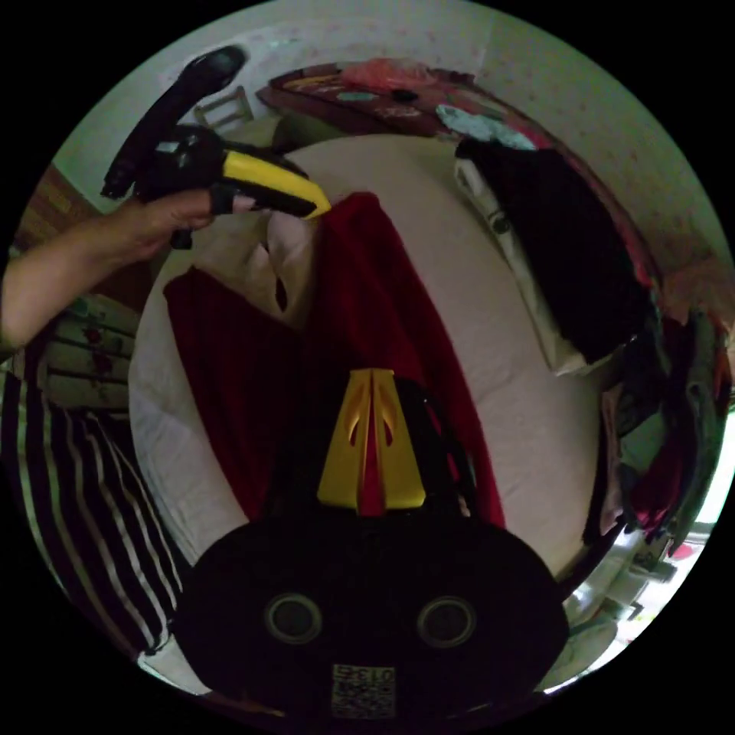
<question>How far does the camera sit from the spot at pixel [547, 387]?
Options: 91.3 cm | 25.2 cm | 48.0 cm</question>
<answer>25.2 cm</answer>
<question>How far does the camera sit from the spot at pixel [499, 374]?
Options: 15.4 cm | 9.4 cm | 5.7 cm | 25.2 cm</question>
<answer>25.2 cm</answer>
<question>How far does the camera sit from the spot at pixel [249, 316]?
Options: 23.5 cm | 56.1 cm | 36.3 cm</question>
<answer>23.5 cm</answer>
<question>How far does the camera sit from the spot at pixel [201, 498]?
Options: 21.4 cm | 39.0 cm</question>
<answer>21.4 cm</answer>
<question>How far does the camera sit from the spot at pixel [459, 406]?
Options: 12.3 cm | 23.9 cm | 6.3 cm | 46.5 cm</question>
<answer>23.9 cm</answer>
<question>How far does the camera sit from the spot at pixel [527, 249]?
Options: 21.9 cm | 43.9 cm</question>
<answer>21.9 cm</answer>
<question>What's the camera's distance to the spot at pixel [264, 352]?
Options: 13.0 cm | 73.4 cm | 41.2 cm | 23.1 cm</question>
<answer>23.1 cm</answer>
